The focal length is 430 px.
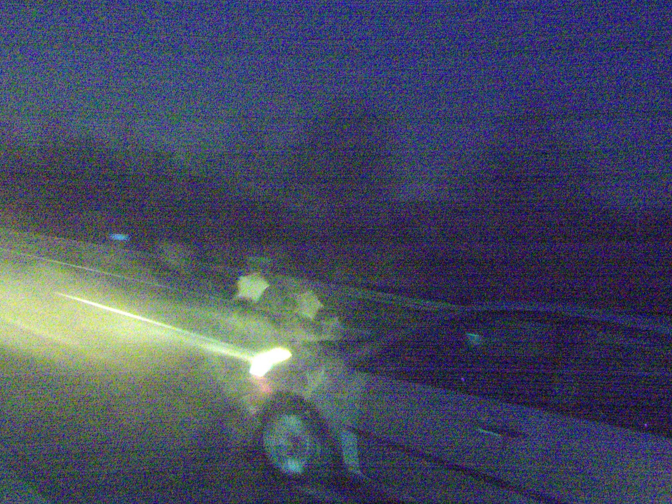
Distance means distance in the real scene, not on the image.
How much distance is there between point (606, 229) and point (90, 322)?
802 inches

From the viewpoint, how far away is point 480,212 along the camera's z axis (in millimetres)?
17709

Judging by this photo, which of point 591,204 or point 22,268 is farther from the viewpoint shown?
point 591,204

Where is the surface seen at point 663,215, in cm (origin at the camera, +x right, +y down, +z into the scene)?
(1360, -148, 1710)

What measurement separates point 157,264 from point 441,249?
547 inches

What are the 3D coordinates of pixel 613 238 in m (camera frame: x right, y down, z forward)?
(11.34, -0.51, 16.91)

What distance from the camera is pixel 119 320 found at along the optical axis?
7.93 m

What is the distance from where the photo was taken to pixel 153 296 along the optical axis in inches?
460

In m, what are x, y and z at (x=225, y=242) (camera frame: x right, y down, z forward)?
(-6.05, -0.50, 23.97)

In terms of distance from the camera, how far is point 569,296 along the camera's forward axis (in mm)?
16442

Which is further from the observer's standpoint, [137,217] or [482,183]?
[137,217]

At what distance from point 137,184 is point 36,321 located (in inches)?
1212

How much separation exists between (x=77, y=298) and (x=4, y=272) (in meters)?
5.02

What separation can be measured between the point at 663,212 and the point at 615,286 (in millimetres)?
6358

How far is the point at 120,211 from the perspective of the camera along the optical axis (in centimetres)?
3058

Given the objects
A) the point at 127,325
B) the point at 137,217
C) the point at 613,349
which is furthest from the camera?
the point at 137,217

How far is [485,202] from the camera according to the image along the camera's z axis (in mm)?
17150

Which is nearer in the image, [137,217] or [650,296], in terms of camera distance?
[650,296]

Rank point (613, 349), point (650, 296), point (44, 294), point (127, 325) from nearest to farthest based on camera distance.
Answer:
point (613, 349) → point (127, 325) → point (44, 294) → point (650, 296)

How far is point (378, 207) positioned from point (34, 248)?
19781 mm

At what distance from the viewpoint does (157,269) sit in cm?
2005

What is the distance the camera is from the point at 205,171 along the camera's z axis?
28.1m

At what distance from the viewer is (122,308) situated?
915cm
